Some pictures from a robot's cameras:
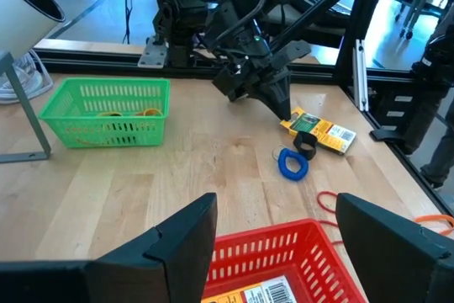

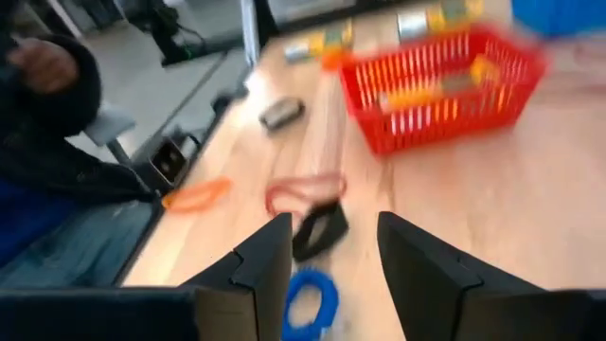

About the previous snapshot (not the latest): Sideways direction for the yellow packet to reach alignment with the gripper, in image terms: left.
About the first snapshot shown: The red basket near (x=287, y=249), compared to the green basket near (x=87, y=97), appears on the right side in the image.
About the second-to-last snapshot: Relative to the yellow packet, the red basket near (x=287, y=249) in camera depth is closer.
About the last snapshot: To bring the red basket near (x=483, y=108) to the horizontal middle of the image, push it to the left.
